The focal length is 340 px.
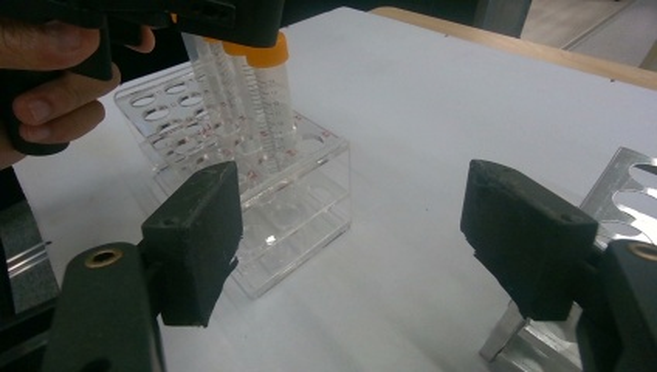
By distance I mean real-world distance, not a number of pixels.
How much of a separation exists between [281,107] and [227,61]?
0.05m

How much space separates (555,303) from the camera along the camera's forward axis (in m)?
0.07

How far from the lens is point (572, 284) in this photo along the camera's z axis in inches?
2.77

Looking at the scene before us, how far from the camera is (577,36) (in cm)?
210.5

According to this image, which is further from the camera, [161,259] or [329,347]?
[329,347]

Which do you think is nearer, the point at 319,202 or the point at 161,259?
the point at 161,259

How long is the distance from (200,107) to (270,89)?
0.07 metres

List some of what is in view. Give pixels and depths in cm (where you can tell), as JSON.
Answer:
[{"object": "clear acrylic rack", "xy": [299, 202]}, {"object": "perforated metal rack", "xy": [629, 192], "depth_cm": 14.1}]

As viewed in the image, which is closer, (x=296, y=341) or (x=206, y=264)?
(x=206, y=264)

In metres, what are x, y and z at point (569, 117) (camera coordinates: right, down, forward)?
(0.222, -0.064, 0.306)

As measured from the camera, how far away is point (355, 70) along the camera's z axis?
1.289 ft

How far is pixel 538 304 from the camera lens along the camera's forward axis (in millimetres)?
73

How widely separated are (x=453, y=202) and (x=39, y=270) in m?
1.28

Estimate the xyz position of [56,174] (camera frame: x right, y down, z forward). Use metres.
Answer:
(-0.231, -0.011, 0.284)

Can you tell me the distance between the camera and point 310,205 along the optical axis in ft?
0.79

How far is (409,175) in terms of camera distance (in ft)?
0.86

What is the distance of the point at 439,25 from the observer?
52.8cm

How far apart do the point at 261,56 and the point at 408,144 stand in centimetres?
16.6
